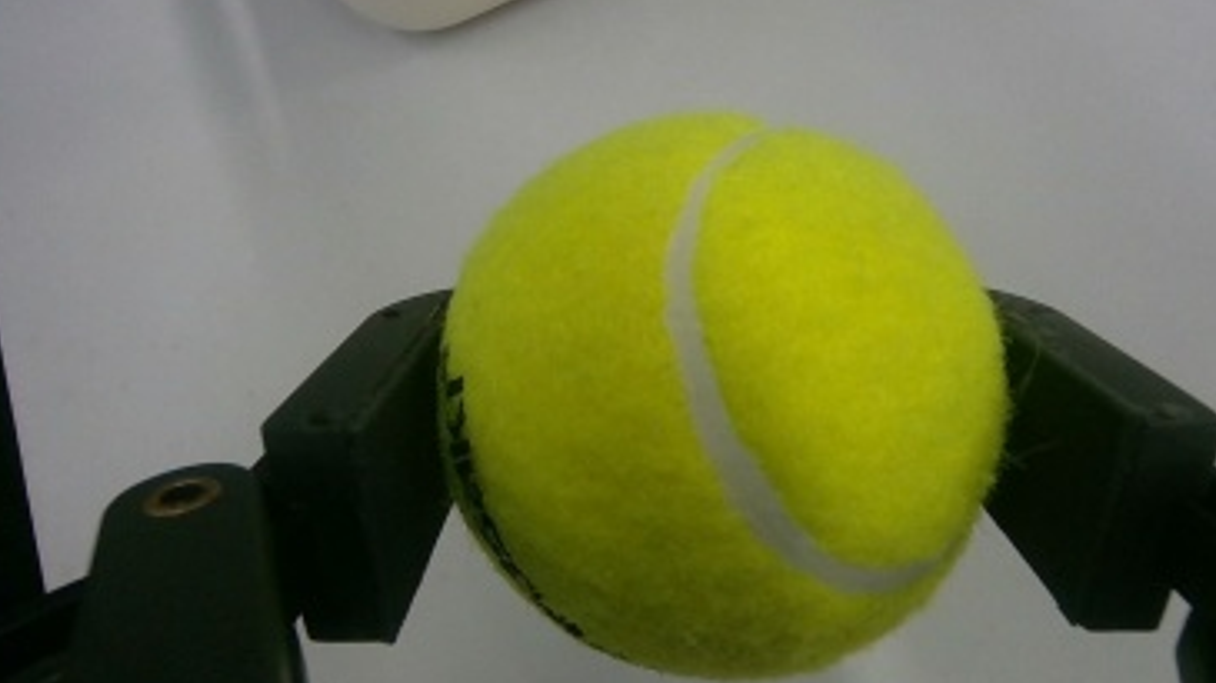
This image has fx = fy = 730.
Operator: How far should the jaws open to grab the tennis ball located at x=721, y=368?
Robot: It's about 2.4 inches across.
